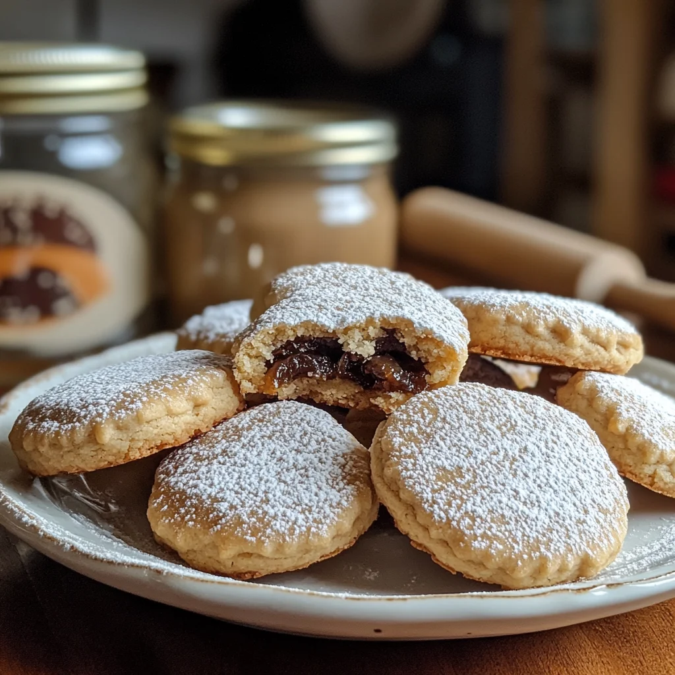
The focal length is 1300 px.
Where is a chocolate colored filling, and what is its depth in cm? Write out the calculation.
Location: (347, 365)
Edge pixels: (271, 361), (426, 369)
Apparent size = √((426 - 271)² + (369 - 361)²) = 155 px
Actual size ≈ 4.5 cm
Distance = focal length × actual size / apparent size = 1300 × 4.5 / 155 = 37.7 cm
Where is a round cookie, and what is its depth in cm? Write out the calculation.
Location: (500, 486)
Edge pixels: (376, 434), (623, 537)
Apparent size = √((623 - 376)² + (537 - 434)²) = 268 px
Actual size ≈ 6.7 cm
Distance = focal length × actual size / apparent size = 1300 × 6.7 / 268 = 32.5 cm
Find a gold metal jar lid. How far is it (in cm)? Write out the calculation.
Location: (282, 135)
Edge pixels: (171, 131), (395, 137)
Apparent size = √((395 - 171)² + (137 - 131)²) = 224 px
Actual size ≈ 8.4 cm
Distance = focal length × actual size / apparent size = 1300 × 8.4 / 224 = 48.8 cm
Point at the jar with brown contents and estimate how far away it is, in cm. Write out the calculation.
Location: (273, 195)
Edge pixels: (166, 235), (395, 152)
Apparent size = √((395 - 166)² + (235 - 152)²) = 244 px
Actual size ≈ 9.2 cm
Distance = focal length × actual size / apparent size = 1300 × 9.2 / 244 = 49.0 cm
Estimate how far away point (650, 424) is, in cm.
35.7
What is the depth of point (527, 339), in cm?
37.2
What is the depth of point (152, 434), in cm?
34.5
